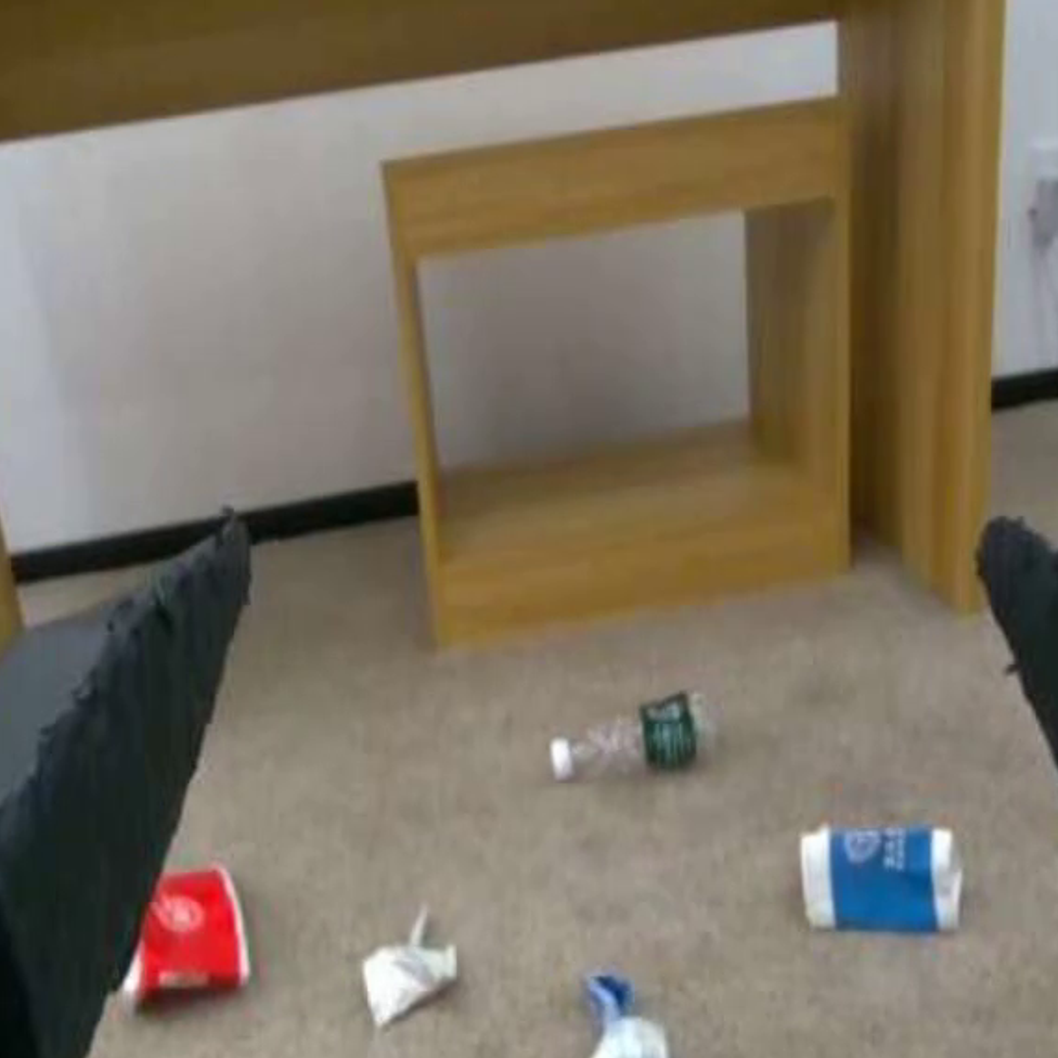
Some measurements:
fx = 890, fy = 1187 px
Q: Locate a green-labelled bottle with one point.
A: (637,735)
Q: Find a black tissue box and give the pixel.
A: No black tissue box in view.
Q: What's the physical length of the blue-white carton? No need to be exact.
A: Roughly 12 cm.
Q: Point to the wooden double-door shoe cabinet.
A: No wooden double-door shoe cabinet in view.
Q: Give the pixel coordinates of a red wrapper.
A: (190,932)
